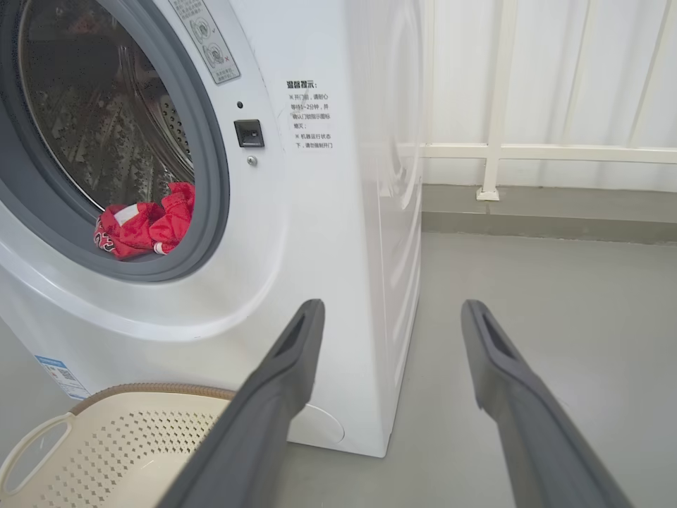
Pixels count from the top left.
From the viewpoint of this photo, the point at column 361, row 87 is 25.7 cm away.
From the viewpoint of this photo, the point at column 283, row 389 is 7.6 cm away.
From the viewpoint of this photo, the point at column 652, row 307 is 69.6 cm away.
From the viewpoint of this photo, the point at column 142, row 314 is 48.1 cm away.
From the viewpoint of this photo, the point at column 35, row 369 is 78.3 cm away.
